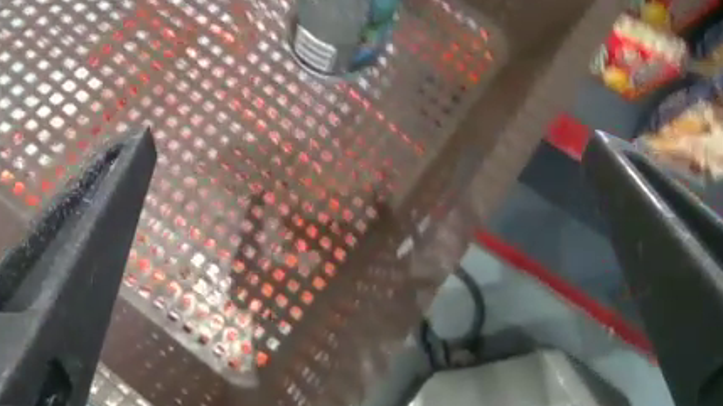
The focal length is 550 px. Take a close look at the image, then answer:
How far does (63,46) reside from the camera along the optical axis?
34.7cm

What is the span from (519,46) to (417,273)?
0.197 m

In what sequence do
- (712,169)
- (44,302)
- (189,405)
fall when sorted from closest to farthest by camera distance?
(44,302) → (189,405) → (712,169)

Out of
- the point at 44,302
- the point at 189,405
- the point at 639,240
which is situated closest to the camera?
the point at 44,302

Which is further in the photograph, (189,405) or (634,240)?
(189,405)

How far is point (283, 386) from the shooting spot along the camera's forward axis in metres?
0.295

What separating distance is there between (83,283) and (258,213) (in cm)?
25.8

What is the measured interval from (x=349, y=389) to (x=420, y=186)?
5.36 inches

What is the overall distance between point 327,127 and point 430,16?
118 mm

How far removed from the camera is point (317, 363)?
28.9 centimetres

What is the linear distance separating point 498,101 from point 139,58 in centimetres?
23.4

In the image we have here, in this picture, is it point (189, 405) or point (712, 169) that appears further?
point (712, 169)

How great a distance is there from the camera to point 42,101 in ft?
1.113

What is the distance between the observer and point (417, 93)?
0.382 m

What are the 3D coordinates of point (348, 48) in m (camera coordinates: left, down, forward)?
(0.008, -0.094, 0.334)

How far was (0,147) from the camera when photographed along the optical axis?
328mm

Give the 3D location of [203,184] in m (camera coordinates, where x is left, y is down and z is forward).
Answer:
(0.100, -0.012, 0.346)

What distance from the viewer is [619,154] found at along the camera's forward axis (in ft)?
0.395

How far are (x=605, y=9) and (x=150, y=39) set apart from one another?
0.286 meters

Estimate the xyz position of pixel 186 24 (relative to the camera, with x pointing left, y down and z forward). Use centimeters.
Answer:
(11.8, -12.1, 36.3)

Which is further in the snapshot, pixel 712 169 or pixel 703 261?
pixel 712 169

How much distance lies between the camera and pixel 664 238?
0.102 metres

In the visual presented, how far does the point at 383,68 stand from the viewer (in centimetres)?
38.4
